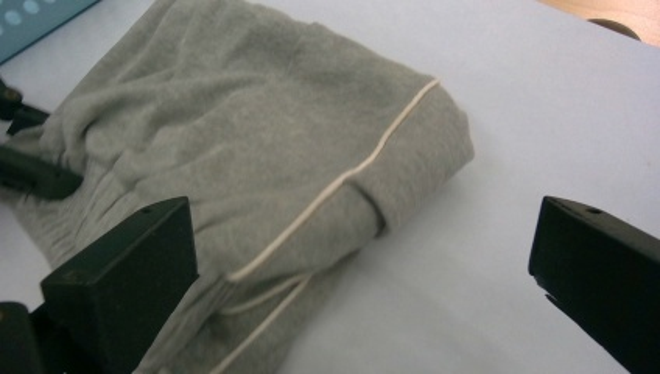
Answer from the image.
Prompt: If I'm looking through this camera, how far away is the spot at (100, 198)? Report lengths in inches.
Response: Around 6.5 in

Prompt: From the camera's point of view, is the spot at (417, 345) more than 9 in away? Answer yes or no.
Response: No

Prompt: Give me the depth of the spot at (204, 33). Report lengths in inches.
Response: Around 8.2 in

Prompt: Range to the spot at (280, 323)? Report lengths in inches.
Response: Around 5.7 in

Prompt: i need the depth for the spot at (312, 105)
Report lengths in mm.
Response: Around 183 mm

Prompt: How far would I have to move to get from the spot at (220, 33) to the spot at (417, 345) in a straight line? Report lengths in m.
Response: Around 0.206 m

